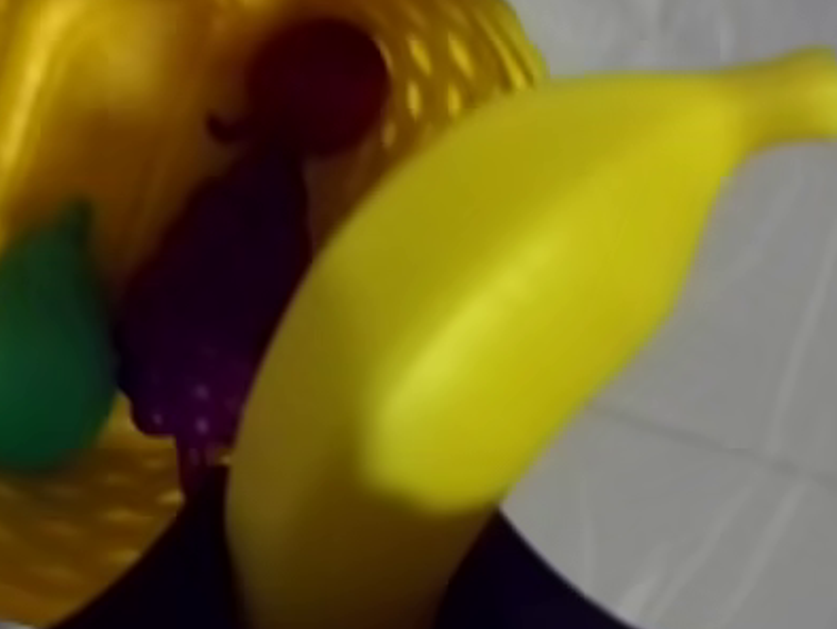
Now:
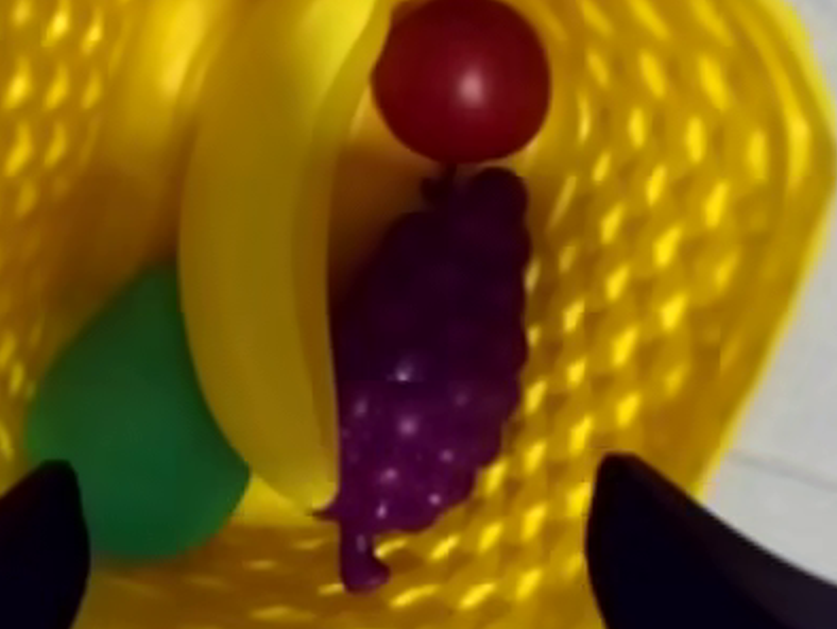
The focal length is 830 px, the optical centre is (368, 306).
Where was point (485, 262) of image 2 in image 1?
[283, 215]
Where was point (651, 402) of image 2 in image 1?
hidden
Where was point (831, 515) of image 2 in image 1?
[659, 463]
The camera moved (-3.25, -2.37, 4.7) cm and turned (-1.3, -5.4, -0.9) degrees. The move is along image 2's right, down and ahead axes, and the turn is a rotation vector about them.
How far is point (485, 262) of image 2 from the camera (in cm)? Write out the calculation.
In image 1: (283, 215)
Lens distortion: small
Without the rotation = (283, 215) rotated by (1.3, 5.4, 0.9) degrees = (363, 196)
Disparity in x = 363 - 485 = -122 px
Pixels from centre = 363 - 368 = -5 px
Depth = (focal length * move right - pixels from centre * move ahead) / disparity = (830 * (-3.25) - (-5) * 4.7) / (-122) = (-2697.5 - (-23.5)) / (-122) = -2674 / (-122) = 21.9 cm
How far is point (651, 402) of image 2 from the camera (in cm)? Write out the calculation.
In image 1: hidden, so can't triangulate
Depth ≈ 20.5 cm
